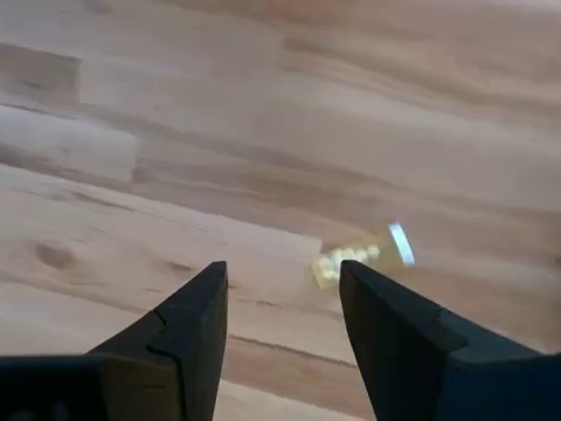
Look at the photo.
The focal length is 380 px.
I want to know how far pixel (553, 313) is from the camera. Answer in cm. It's 26.9 cm away.
distance from camera to pixel (516, 50)? Answer in cm. Depth: 23.6 cm.
Measure how far pixel (553, 313) and pixel (210, 373) are from each other. Answer in cm. Approximately 27.8 cm.
